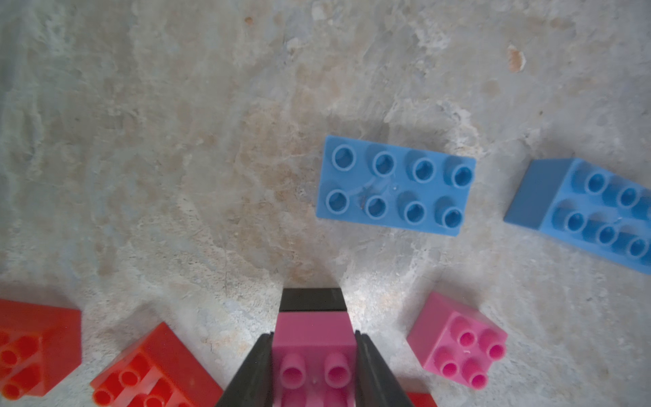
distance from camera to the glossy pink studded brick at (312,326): 0.083 m
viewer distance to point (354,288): 0.119 m
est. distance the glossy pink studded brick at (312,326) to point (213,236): 0.064 m
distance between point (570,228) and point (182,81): 0.181 m
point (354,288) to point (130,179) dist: 0.118 m
